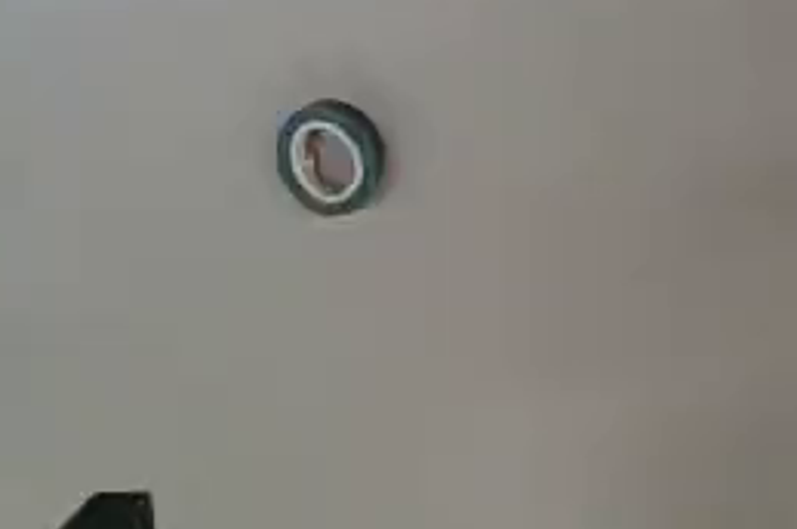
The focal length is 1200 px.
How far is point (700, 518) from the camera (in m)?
0.635
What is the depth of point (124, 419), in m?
0.634
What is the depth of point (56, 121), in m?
0.601
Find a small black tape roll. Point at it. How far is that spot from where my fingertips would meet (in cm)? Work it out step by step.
Where the fingertips would meet: at (514, 515), depth ≈ 15.6 cm
Small black tape roll: at (327, 155), depth ≈ 59.3 cm
Forward = object depth - fingertip depth = 59.3 - 15.6 = 43.7 cm
Right of the fingertips ≈ -11.6 cm
Down from the fingertips ≈ -3.7 cm
Distance = √(forward² + right² + down²) = √(43.7² + (-11.6)² + (-3.7)²) = 45.4 cm
